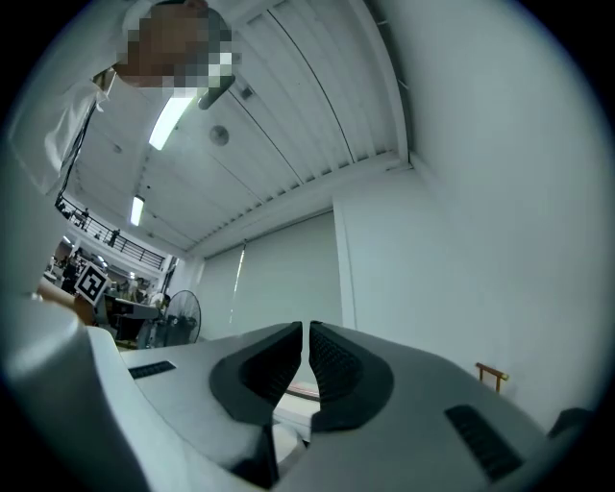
In camera coordinates, the spot at (336, 284) has a depth of 1.41 m.
From the spot at (336, 284) to the spot at (430, 271) it is 0.84 m.
The spot at (235, 179) is at a depth of 1.87 m.
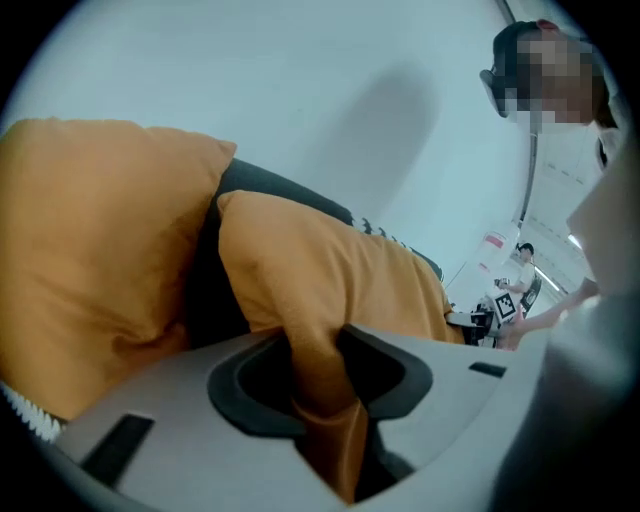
In camera coordinates, the spot at (415, 208) has a depth of 0.55 m.
From the spot at (338, 209) to the spot at (415, 208) it is 0.44 m.
The spot at (447, 216) is at a depth of 0.60 m.
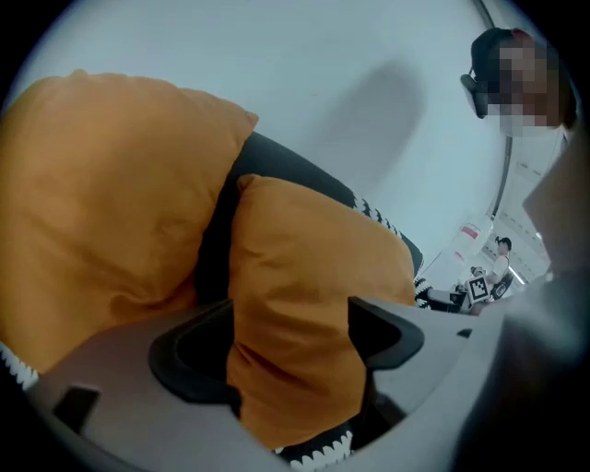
In camera coordinates, the spot at (395, 117) has a depth of 0.33 m.
From the spot at (418, 190) to the spot at (395, 117) it is 0.32 m.
The spot at (418, 190) is at a depth of 0.47 m.
